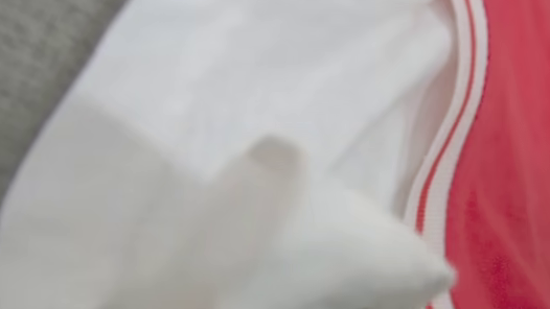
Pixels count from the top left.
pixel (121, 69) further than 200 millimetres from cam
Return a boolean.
False

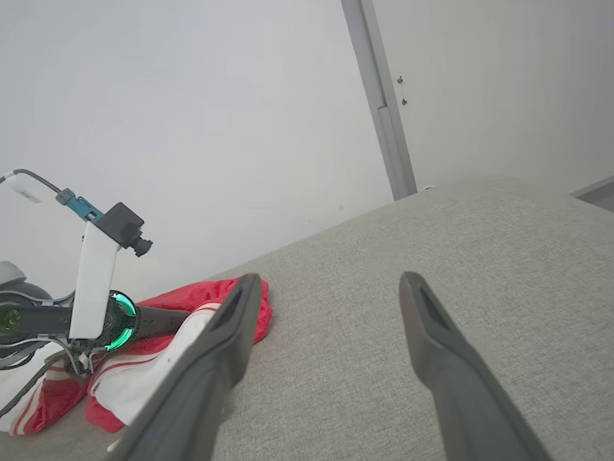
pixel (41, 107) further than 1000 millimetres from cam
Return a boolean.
False

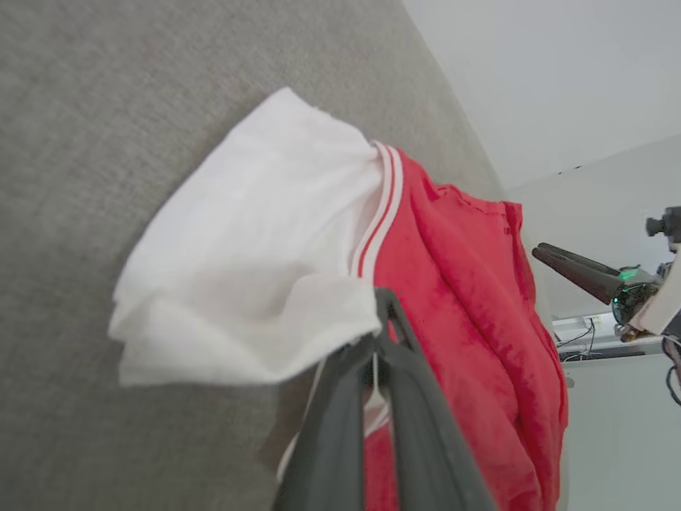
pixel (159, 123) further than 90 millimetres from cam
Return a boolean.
True

